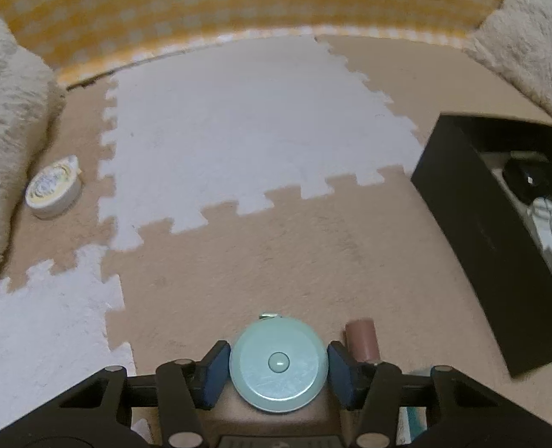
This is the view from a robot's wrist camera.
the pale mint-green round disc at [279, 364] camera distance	128 mm
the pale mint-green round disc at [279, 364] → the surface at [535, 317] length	150 mm
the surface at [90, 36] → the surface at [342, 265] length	405 mm
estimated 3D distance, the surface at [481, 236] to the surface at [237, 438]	189 mm
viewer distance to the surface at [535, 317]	132 mm
